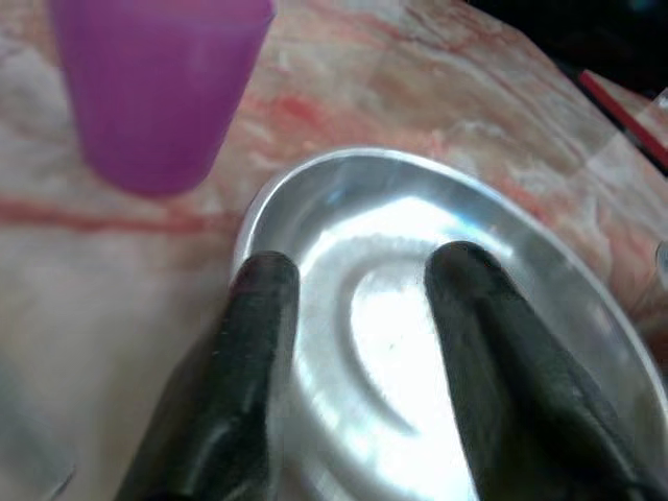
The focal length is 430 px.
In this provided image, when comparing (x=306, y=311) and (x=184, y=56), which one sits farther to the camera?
(x=306, y=311)

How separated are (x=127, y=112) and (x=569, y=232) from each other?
310 mm

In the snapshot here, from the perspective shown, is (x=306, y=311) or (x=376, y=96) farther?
(x=376, y=96)

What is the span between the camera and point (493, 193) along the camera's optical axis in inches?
9.22

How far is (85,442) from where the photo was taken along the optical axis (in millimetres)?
117

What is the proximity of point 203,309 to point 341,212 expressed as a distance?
3.13 inches

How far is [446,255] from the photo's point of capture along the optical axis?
9.9 cm

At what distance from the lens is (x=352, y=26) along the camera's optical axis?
43.6cm

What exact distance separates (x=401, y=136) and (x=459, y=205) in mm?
104

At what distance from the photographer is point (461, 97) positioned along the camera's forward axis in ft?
1.405

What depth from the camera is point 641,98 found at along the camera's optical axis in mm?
964

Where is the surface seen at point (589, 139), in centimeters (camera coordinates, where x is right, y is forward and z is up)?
(30.7, 51.7, 13.6)

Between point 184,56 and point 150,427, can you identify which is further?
point 184,56

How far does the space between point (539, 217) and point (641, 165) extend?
1.084 ft

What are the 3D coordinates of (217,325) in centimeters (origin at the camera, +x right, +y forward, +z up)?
(-2.0, 6.9, -1.2)

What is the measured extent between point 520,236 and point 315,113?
0.153 metres

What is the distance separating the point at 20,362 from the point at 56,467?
33 millimetres

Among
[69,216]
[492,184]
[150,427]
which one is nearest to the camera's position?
[150,427]

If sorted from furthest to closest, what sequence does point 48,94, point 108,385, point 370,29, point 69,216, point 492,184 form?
point 370,29 → point 492,184 → point 48,94 → point 69,216 → point 108,385

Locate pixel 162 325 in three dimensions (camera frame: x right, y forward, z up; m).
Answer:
(-0.063, 0.149, -0.027)

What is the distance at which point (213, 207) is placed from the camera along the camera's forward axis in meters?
0.193

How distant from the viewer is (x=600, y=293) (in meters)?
0.217

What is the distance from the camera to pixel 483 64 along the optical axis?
54.5cm
